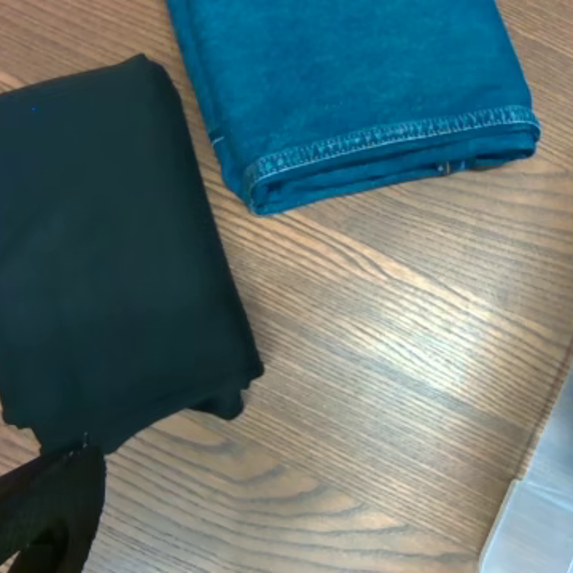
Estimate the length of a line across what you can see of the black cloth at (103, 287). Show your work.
Physical size ≈ 22.5 cm
Edges: (47, 81), (142, 426)
Size in the image = sqrt((142 - 47)^2 + (426 - 81)^2) = 358 px
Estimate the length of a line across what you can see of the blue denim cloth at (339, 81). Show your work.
Physical size ≈ 21.5 cm
Edges: (200, 111), (510, 45)
Size in the image = sqrt((510 - 200)^2 + (111 - 45)^2) = 317 px
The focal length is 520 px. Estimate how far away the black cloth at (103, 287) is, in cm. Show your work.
Distance = focal length * physical size / size in the image = 520 * 22.5 / 358 = 32.7 cm
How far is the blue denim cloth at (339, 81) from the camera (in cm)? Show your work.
Distance = focal length * physical size / size in the image = 520 * 21.5 / 317 = 35.3 cm
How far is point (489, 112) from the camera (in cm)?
33.4
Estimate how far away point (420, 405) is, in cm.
35.9
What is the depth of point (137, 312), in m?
0.308
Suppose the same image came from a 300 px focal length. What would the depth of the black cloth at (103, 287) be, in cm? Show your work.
Distance = focal length * physical size / size in the image = 300 * 22.5 / 358 = 18.9 cm
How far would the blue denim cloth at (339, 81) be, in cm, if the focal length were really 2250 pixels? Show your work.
Distance = focal length * physical size / size in the image = 2250 * 21.5 / 317 = 152.6 cm
